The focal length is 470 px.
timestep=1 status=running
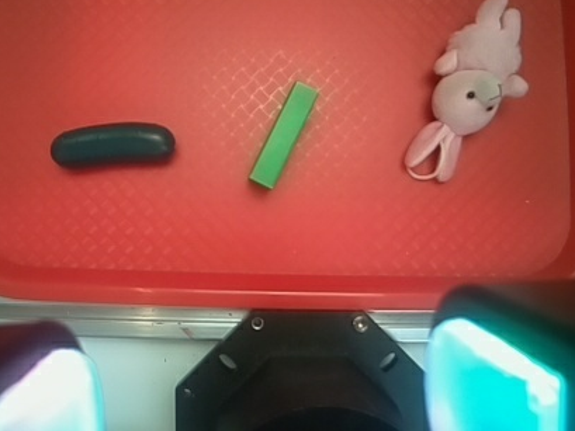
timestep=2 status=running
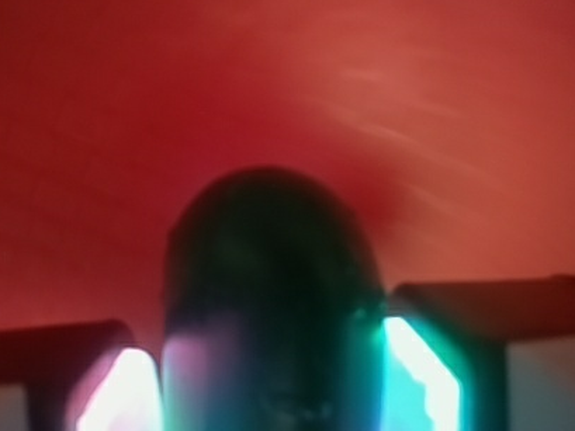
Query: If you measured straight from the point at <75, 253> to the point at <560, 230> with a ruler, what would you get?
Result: 9.9 centimeters
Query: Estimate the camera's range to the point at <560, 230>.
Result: 9.7 centimeters
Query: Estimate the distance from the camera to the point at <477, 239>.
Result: 9.6 centimeters
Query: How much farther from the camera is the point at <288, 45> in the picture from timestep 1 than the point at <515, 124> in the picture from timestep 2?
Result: 19.0 centimeters
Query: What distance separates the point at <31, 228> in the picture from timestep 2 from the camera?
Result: 8.7 centimeters
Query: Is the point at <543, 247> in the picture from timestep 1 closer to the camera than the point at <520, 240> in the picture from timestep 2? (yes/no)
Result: no
